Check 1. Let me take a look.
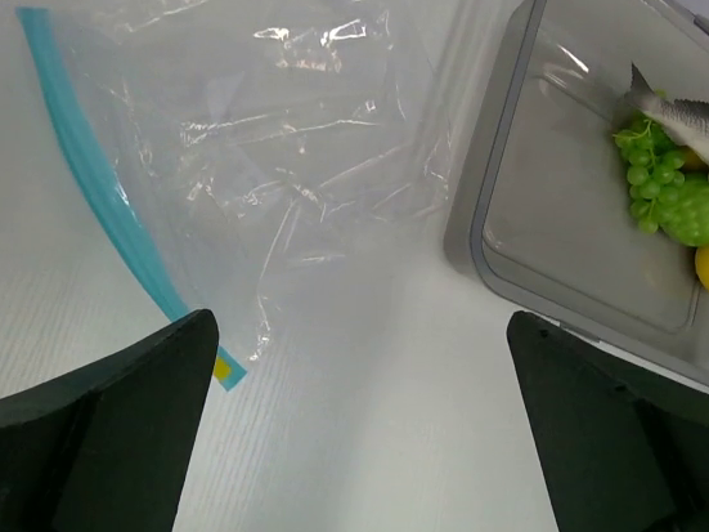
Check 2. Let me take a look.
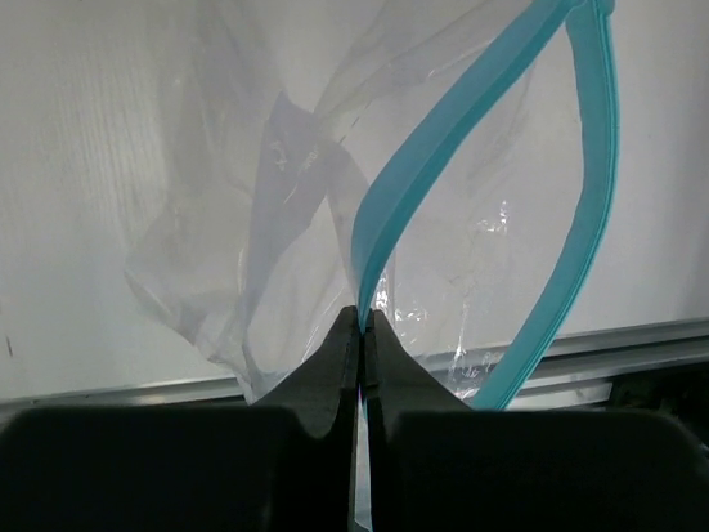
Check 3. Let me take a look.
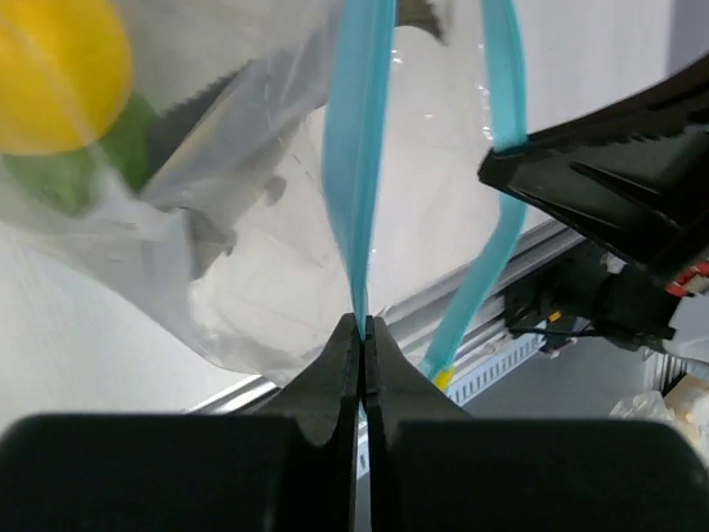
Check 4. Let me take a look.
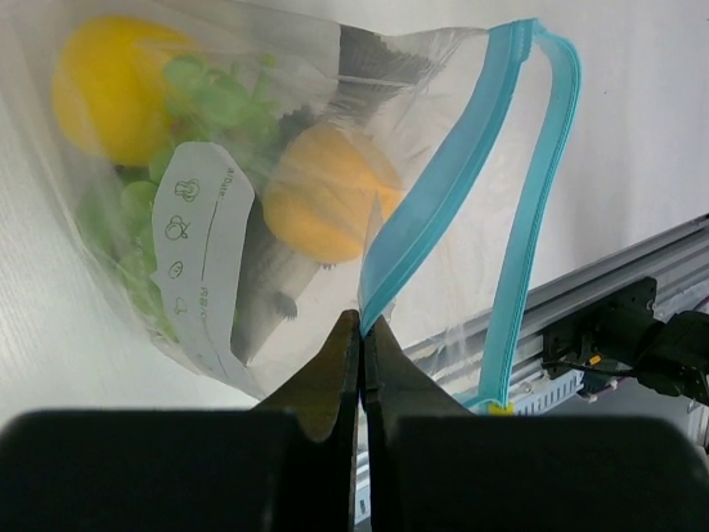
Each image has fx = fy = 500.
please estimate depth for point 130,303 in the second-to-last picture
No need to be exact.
Approx. 13 inches.
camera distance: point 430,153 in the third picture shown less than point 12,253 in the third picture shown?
Nope.
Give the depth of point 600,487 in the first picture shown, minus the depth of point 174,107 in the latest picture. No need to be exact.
-7 inches.
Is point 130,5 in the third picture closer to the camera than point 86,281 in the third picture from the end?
Yep.
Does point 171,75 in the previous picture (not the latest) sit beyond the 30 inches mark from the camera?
Nope.
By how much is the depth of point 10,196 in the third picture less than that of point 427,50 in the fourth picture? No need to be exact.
4 inches.
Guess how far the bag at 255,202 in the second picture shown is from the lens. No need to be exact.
Approx. 13 inches.
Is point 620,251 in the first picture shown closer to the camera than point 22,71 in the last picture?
Nope.
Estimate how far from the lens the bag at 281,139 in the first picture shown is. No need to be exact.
Approx. 15 inches.
